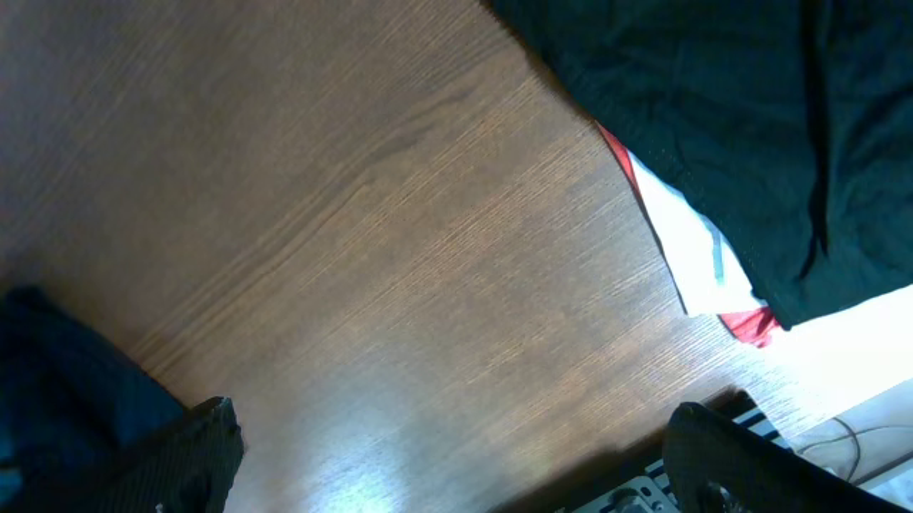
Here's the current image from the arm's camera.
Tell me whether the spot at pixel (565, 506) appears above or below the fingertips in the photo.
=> In the photo, the spot at pixel (565, 506) is below the fingertips.
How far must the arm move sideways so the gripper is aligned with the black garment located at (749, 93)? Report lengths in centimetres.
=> My estimate is 18.6cm right.
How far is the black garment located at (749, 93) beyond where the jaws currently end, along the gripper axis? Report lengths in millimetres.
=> Roughly 235mm ahead of the tips.
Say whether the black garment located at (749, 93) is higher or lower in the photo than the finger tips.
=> The black garment located at (749, 93) is higher in the photo.
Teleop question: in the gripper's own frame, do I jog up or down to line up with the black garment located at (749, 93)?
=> Move the gripper up.
